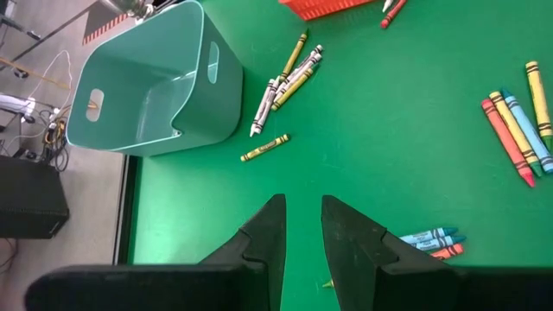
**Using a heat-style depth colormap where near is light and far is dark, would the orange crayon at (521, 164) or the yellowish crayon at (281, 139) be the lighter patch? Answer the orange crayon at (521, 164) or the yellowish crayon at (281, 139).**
The orange crayon.

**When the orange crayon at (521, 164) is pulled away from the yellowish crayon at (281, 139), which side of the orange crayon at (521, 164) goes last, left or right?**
Left.

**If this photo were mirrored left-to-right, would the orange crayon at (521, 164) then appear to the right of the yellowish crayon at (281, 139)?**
No.

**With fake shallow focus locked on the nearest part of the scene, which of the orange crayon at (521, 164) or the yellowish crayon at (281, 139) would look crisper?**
The orange crayon.

